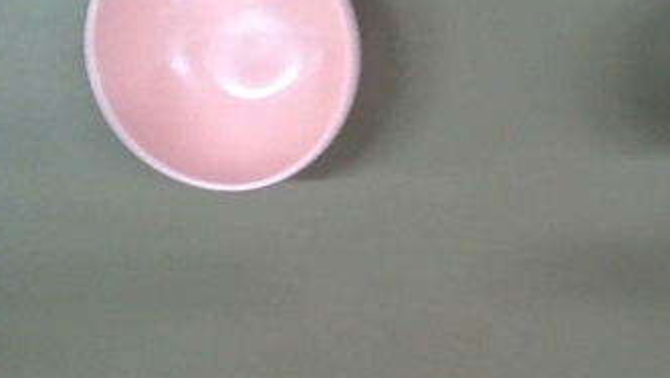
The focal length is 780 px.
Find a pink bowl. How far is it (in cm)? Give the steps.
Location: (222, 39)
Endpoints: (85, 48), (358, 48)
Apparent size = 358 − 85 = 273 px
Actual size ≈ 13.7 cm
Distance = focal length × actual size / apparent size = 780 × 13.7 / 273 = 39.1 cm
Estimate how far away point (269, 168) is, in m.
0.401
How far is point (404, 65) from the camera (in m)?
0.425
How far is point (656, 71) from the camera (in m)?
0.411
